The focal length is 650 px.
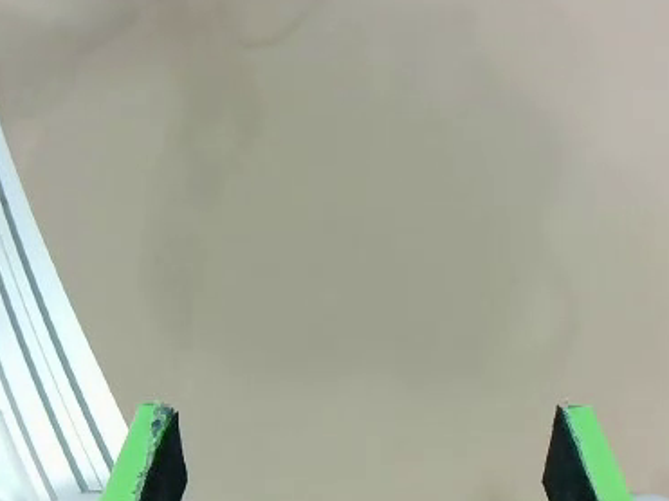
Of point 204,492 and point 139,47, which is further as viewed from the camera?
point 139,47

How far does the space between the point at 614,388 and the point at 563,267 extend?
0.238 ft

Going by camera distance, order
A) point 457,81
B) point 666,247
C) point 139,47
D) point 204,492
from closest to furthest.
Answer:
point 204,492, point 666,247, point 457,81, point 139,47

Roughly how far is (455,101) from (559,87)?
0.224 feet

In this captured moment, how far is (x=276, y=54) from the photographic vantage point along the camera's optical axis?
15.95 inches

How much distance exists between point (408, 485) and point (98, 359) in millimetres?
187

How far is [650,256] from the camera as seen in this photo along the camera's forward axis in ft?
1.135

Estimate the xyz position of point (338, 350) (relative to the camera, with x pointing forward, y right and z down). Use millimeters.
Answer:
(344, 2, 53)

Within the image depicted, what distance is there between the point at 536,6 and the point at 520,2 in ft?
0.037

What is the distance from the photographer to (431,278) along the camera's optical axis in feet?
1.154

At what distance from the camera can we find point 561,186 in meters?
0.363

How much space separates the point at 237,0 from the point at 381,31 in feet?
0.337

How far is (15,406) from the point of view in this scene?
1.618 feet

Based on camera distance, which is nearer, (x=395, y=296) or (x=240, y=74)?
(x=395, y=296)

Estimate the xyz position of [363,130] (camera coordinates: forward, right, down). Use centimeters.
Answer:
(38.3, 1.7, -7.1)

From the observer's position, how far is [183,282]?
0.362 m

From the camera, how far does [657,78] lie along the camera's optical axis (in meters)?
0.381

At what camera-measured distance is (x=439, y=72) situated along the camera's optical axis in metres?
0.392

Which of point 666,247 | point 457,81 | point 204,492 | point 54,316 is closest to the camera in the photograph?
point 204,492

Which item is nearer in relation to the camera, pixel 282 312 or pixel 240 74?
pixel 282 312

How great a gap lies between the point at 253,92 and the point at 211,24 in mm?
67

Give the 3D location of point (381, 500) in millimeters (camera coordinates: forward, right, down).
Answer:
(317, 24, 128)

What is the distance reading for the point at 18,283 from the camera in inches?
20.77
